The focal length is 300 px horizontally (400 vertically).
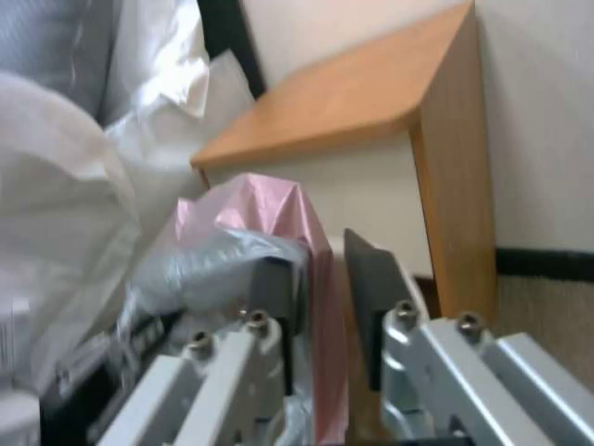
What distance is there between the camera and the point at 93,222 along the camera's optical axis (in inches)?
16.51

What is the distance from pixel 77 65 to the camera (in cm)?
55.2

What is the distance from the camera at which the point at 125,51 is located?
62.6 cm

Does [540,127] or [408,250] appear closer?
[408,250]

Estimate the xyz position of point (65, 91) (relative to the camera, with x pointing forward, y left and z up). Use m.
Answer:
(0.535, 0.411, 0.178)

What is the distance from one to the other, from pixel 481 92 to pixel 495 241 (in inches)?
10.45

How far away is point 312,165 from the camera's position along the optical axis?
0.382m

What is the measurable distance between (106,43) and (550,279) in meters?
0.967

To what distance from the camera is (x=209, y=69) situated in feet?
2.062

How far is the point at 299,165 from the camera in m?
0.393

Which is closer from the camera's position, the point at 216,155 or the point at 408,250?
the point at 408,250

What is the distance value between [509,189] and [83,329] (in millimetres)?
754

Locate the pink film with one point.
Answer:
(248,210)

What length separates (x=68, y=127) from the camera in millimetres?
371

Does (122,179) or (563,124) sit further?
(563,124)

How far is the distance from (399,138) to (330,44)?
1.384 ft

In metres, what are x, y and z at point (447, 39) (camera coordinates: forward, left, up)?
(0.375, -0.189, 0.174)

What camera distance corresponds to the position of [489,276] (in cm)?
58.5
